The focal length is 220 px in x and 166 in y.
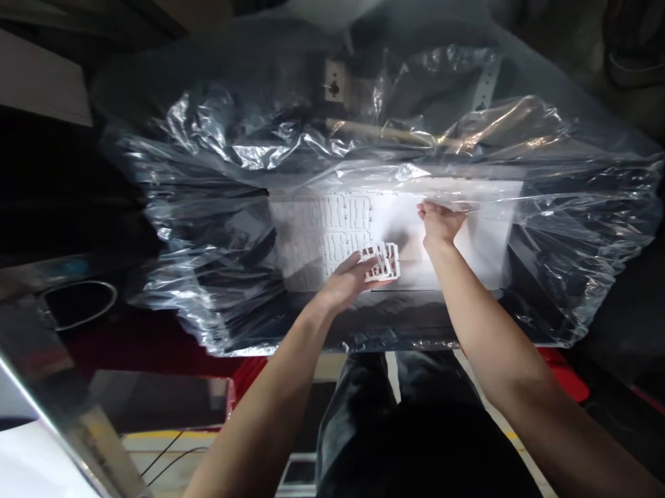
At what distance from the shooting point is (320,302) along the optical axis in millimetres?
320

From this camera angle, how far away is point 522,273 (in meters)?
0.342

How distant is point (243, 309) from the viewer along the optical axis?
386mm

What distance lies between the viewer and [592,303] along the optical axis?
0.234 metres

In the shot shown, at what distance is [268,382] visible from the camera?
269 millimetres

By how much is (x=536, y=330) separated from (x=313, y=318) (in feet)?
1.167

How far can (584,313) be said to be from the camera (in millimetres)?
243

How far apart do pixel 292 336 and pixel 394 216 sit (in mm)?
316

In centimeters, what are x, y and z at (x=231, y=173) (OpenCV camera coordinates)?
(-11.1, -11.7, 29.8)

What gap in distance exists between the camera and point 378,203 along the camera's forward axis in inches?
16.74

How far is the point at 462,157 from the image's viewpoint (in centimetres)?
20.5

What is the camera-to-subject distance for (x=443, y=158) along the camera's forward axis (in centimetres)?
21.0

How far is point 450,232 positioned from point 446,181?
15.5 centimetres

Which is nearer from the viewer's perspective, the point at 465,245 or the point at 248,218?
the point at 248,218

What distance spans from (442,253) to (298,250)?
30.9 centimetres

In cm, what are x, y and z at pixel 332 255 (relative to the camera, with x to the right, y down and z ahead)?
(0.2, 2.0, 48.9)

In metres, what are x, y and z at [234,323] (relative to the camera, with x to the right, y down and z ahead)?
(-0.137, 0.146, 0.379)

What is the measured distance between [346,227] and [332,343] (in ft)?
0.898

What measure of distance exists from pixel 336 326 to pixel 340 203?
29.0 centimetres
